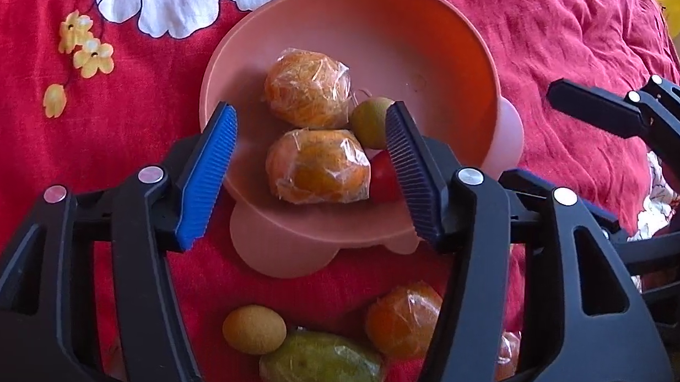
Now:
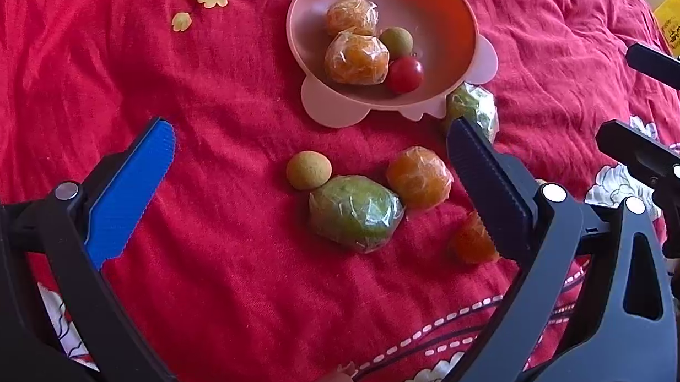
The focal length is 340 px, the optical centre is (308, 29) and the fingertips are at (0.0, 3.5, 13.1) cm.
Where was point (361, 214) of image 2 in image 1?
out of view
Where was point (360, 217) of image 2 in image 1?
out of view
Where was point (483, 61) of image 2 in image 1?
[507, 139]
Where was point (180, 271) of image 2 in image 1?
out of view
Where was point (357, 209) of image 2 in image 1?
out of view
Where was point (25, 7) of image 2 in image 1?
out of view
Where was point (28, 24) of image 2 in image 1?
out of view
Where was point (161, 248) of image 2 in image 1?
out of view
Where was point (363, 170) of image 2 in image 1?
[332, 319]
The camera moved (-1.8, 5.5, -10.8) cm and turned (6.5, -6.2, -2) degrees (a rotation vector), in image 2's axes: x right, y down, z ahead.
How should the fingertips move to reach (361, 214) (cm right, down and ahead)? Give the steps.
Same point in image 1: out of view, so can't triangulate
Depth by eye ≈ 16.3 cm
Right of the camera ≈ 2.9 cm
Down from the camera ≈ 10.0 cm
Offset = (right, down, depth) − fingertips = (2.9, 10.0, 16.3) − (0.0, 3.5, 13.1) = (2.9, 6.5, 3.2) cm
Between the fingers? no
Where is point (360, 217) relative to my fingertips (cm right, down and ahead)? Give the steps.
Same point in image 1: out of view, so can't triangulate
Depth by eye ≈ 16.2 cm
Right of the camera ≈ 2.8 cm
Down from the camera ≈ 10.2 cm
Offset = (right, down, depth) − fingertips = (2.8, 10.2, 16.2) − (0.0, 3.5, 13.1) = (2.8, 6.7, 3.1) cm
Between the fingers? no
